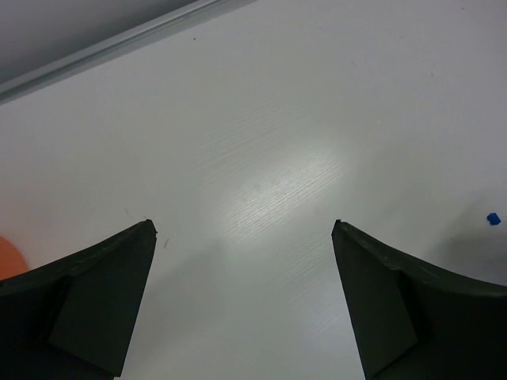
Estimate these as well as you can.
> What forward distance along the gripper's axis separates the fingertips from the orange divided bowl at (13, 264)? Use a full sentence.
The along-axis distance from the fingertips to the orange divided bowl works out to 2.0 in.
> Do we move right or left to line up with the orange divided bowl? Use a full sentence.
The orange divided bowl lies to the gripper's left.
